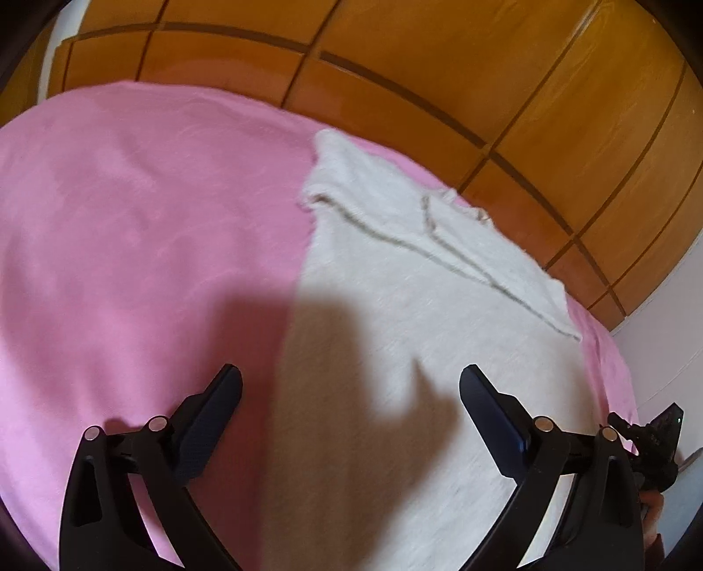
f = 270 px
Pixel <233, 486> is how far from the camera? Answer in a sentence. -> Pixel <233, 486> is at a depth of 79 mm.
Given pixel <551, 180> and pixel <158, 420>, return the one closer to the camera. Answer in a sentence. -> In the depth comparison of pixel <551, 180> and pixel <158, 420>, the closer one is pixel <158, 420>.
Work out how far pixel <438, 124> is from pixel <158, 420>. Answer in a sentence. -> The straight-line distance between pixel <438, 124> and pixel <158, 420> is 565 mm.
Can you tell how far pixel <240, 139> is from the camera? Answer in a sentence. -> The camera sees pixel <240, 139> at a depth of 255 mm.
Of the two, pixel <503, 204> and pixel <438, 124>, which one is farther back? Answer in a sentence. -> Comparing how far pixel <503, 204> and pixel <438, 124> are from the camera, the farther is pixel <503, 204>.
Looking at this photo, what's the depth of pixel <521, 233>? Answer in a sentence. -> Pixel <521, 233> lies at roughly 582 mm from the camera.
